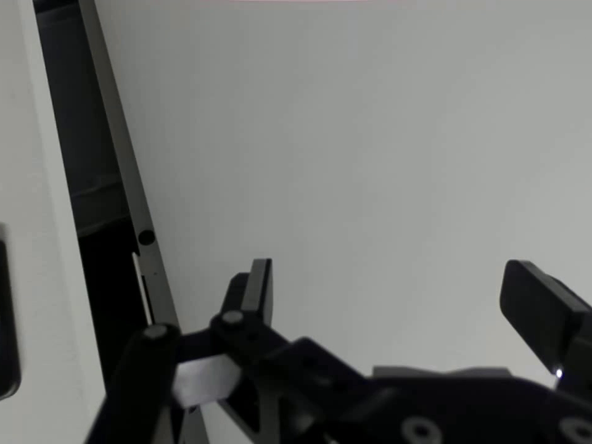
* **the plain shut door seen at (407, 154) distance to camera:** 396 millimetres.
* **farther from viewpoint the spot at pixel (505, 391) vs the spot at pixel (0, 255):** The spot at pixel (0, 255).
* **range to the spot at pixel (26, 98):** 266 millimetres.
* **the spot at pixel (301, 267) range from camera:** 363 millimetres.
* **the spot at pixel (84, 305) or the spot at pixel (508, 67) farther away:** The spot at pixel (508, 67).
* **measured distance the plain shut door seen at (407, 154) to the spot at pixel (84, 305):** 296 millimetres.
